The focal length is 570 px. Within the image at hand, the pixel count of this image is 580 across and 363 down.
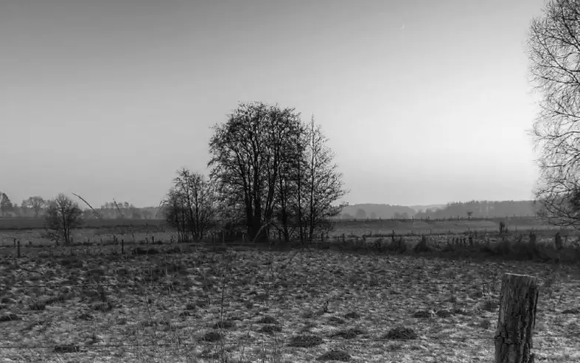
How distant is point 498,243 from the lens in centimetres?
3059

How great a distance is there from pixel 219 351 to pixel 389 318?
4.87 metres

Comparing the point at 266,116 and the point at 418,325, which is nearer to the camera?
the point at 418,325

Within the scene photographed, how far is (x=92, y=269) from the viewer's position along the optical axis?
22.1 metres

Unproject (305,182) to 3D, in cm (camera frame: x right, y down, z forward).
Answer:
(115, 33, 4165)

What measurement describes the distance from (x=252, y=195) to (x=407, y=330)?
32873 millimetres

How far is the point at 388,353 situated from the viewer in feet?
27.2

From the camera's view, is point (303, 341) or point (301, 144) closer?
point (303, 341)

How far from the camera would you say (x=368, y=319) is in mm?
11227

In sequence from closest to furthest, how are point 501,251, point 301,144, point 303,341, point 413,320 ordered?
point 303,341, point 413,320, point 501,251, point 301,144

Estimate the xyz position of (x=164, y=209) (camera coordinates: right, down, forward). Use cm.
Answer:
(-1030, 262, 4755)

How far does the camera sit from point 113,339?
959 cm

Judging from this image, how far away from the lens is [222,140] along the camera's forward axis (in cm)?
4267

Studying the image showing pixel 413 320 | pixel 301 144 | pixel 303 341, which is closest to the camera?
pixel 303 341

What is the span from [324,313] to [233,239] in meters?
28.1

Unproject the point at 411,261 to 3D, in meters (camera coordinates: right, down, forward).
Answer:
(5.35, 3.63, 24.78)

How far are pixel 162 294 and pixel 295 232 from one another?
2715 cm

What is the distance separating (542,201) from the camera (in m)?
19.8

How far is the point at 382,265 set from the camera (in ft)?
75.1

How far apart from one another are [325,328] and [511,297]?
7329mm

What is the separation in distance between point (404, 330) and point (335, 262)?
14.6 m

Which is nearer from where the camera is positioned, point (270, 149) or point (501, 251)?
point (501, 251)

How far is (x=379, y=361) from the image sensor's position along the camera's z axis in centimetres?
775
